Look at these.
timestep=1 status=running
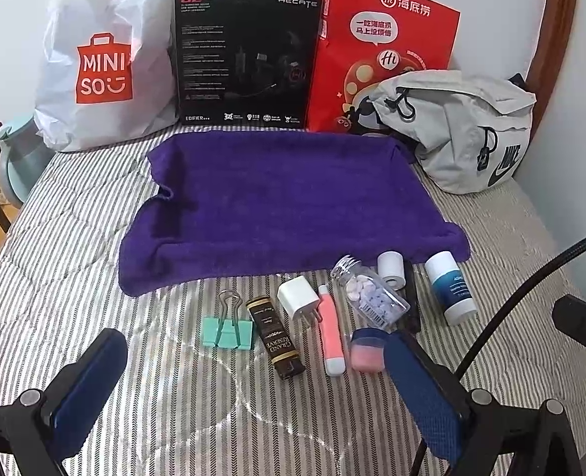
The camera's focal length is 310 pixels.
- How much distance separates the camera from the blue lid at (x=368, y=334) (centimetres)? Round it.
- 25 cm.
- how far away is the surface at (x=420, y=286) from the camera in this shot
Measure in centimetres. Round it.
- 32 cm.
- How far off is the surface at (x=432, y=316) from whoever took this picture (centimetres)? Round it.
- 30 cm.
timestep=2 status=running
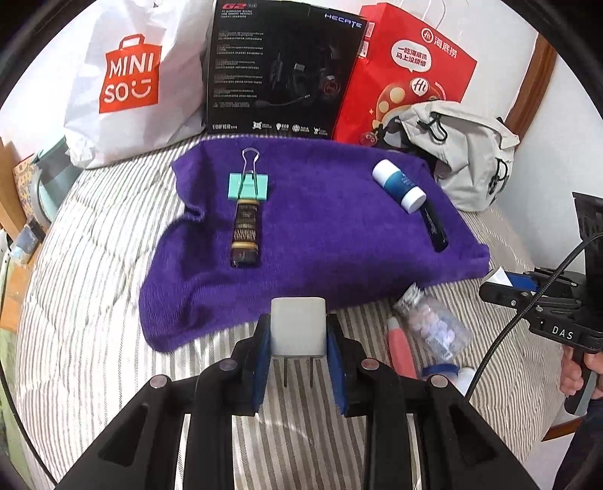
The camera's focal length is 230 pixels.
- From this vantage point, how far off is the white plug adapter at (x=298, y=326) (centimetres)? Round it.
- 10 cm.
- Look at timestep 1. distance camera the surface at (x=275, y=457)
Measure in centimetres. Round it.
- 19 cm.
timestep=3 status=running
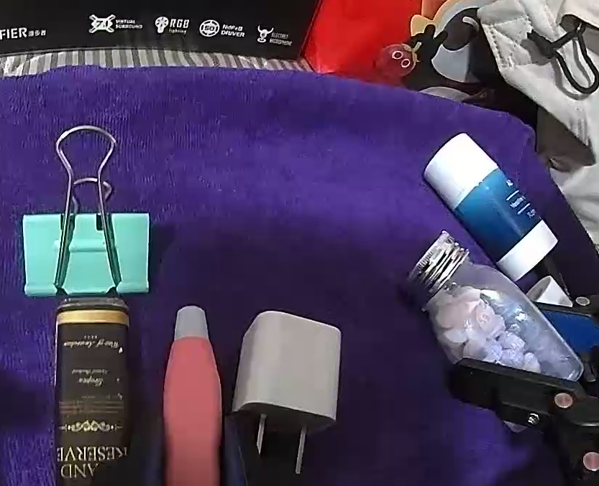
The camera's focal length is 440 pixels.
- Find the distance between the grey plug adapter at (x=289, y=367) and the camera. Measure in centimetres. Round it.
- 12 cm.
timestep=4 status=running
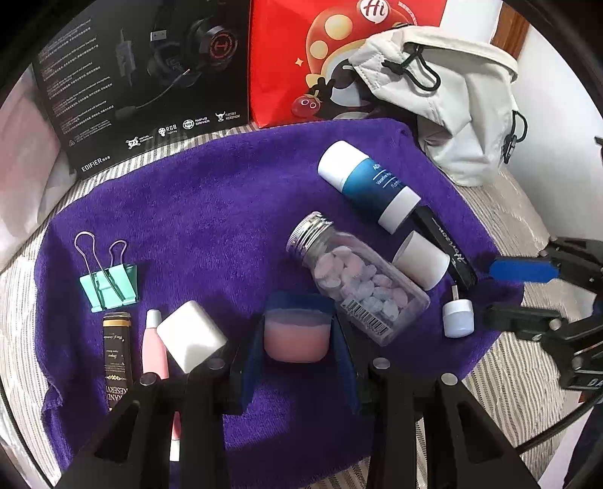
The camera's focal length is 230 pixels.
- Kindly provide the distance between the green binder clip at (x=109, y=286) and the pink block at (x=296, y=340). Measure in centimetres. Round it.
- 12 cm.
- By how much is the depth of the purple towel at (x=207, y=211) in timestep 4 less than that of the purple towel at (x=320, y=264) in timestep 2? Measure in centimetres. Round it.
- 5 cm.
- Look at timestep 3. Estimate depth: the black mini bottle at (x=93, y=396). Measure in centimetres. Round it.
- 11 cm.
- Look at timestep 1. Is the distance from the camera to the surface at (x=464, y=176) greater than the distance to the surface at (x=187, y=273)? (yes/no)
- Yes.
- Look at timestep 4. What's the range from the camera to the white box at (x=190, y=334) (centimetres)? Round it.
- 9 cm.
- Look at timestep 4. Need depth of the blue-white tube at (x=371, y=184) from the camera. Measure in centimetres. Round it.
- 15 cm.
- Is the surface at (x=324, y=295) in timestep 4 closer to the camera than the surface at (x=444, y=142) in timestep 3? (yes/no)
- Yes.
